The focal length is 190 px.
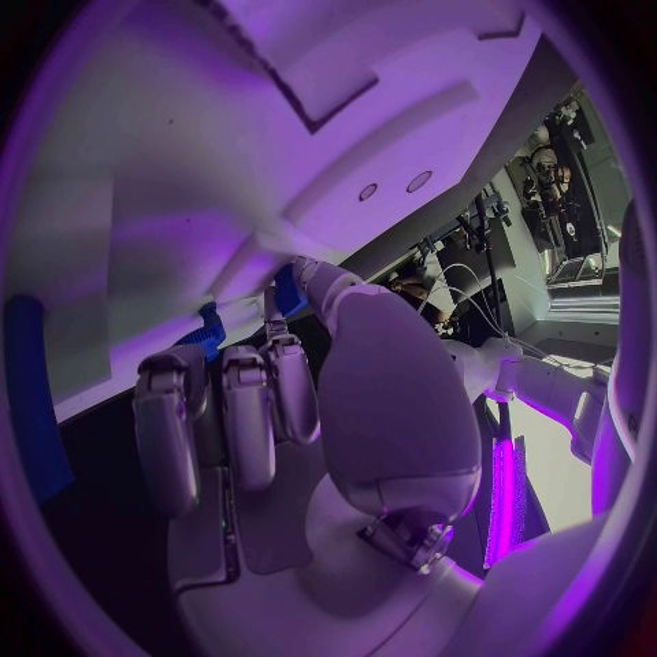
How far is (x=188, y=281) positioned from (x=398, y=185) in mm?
137

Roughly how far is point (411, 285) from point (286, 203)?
6.713 feet

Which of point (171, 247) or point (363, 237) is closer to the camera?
point (171, 247)

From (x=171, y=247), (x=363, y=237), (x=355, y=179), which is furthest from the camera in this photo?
(x=363, y=237)

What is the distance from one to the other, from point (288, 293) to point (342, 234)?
0.186 feet

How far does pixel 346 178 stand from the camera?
0.08m

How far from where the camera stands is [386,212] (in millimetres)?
140

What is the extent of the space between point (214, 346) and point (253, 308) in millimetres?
57

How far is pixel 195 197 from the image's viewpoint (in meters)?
0.05

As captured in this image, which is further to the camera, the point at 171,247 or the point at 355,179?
the point at 355,179

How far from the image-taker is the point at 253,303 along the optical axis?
18.5 cm

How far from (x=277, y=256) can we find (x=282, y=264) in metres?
0.01

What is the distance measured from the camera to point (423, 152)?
77 mm

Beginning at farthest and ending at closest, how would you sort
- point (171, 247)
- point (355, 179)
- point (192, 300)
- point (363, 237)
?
1. point (363, 237)
2. point (192, 300)
3. point (355, 179)
4. point (171, 247)

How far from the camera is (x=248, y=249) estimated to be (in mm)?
92

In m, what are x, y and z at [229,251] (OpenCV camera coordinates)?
(-0.050, -0.033, 0.087)

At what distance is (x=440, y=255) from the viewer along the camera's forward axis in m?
1.16

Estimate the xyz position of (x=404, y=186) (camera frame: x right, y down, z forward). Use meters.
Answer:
(0.056, -0.079, 0.107)

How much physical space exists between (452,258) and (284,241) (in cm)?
144.5

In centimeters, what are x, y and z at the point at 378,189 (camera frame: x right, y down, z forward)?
(3.3, -6.8, 9.7)

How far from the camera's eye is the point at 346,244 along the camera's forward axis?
0.16 metres

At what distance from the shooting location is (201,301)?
114 millimetres
